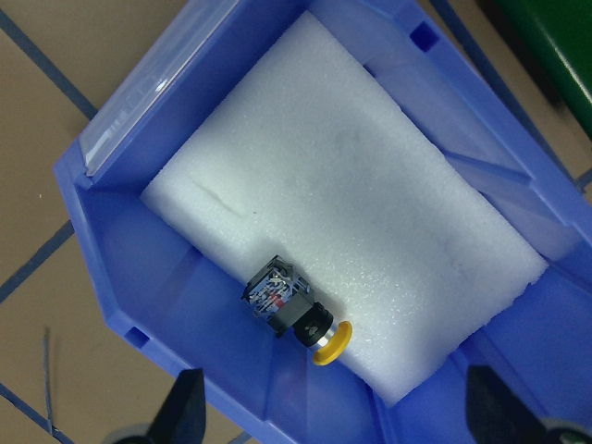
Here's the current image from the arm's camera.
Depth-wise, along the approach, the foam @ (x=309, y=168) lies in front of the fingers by 15cm.
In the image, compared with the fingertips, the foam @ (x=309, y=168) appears higher.
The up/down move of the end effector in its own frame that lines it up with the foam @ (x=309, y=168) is 8cm up.
